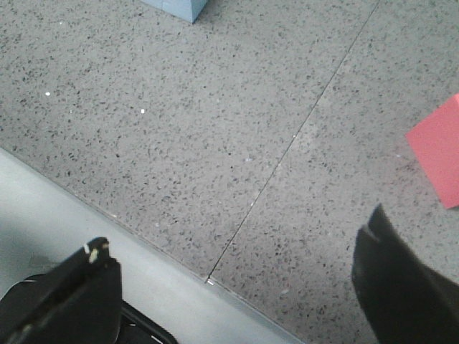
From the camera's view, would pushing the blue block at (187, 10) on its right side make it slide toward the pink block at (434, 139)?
no

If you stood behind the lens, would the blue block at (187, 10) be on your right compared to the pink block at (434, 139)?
no

